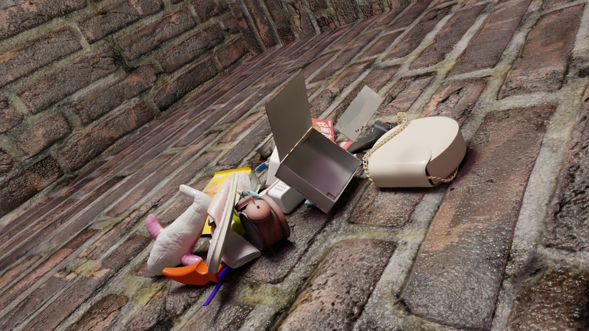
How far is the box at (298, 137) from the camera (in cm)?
100.5
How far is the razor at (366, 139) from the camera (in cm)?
115.4
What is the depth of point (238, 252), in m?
0.99
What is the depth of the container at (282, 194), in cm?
112.0
